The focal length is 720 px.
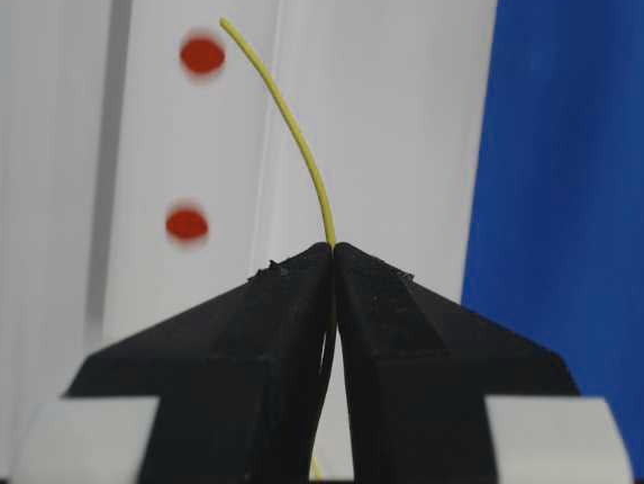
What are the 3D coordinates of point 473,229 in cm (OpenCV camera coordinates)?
(6.3, -0.5, 29.8)

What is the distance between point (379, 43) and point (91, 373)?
9.20 inches

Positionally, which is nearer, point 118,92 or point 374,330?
point 374,330

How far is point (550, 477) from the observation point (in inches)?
2.49

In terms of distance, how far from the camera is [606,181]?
0.971ft

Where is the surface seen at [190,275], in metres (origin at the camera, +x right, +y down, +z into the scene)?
(-0.050, 0.013, 0.272)

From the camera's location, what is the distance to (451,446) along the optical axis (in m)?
0.066

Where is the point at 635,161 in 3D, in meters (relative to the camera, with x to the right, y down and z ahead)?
(0.129, -0.033, 0.294)

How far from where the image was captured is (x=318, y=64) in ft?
0.929

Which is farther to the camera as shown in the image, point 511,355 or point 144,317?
point 144,317

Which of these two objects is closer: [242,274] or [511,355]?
[511,355]

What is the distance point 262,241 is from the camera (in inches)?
11.35

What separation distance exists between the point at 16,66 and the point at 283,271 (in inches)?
7.94

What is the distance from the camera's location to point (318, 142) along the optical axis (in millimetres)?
286

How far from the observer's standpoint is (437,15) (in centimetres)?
28.4

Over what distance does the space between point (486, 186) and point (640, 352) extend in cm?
9.7

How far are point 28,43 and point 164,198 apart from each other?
82 millimetres

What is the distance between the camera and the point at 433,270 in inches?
11.47

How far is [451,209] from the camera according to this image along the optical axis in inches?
11.42

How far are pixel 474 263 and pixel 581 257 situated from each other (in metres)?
0.045

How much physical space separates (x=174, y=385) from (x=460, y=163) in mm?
233
